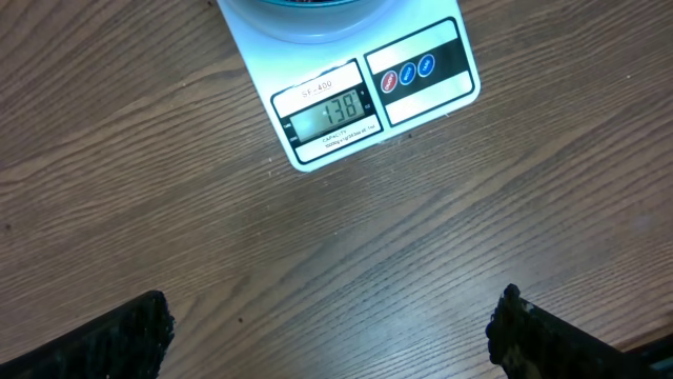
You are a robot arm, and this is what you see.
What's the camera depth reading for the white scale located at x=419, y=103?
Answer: Estimated at 25.4cm.
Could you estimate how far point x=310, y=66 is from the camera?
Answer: That's 24.3cm.
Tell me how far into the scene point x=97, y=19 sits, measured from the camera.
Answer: I'd estimate 25.8cm.
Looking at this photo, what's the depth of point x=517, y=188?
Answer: 28.1cm from the camera.
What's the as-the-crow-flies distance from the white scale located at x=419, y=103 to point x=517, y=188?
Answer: roughly 11.2cm
